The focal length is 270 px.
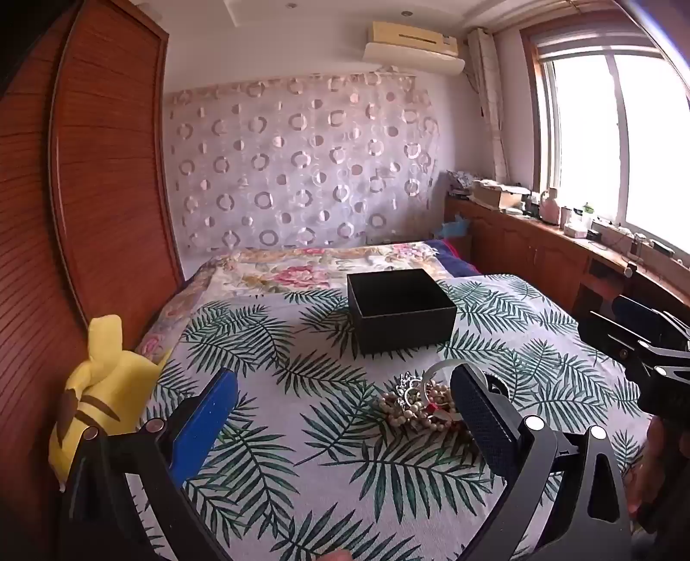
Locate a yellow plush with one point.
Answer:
[99, 388]

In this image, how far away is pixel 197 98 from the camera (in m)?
1.48

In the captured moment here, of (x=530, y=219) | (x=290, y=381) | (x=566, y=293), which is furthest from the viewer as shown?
(x=530, y=219)

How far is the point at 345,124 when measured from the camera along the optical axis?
182.5cm

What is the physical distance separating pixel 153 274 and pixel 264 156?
4.409 ft

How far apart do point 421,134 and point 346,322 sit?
218.2cm

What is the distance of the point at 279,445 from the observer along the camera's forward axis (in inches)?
8.53

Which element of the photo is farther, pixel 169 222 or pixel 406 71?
pixel 406 71

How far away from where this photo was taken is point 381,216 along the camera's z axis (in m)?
2.21

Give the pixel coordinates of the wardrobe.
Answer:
[85, 181]

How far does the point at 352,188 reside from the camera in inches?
81.94

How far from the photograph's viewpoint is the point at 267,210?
2.04m

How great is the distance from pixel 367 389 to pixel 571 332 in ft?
1.20

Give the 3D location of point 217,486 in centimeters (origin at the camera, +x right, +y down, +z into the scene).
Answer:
(-11.3, 17.1, 17.0)

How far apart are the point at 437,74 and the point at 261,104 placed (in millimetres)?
1581

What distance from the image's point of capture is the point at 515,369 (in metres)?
0.28

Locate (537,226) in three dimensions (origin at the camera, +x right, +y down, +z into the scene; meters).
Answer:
(1.143, -0.398, 1.239)

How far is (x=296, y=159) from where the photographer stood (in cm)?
189.7

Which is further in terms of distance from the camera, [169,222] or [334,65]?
[334,65]

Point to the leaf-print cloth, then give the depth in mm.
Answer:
[302,465], 199 mm
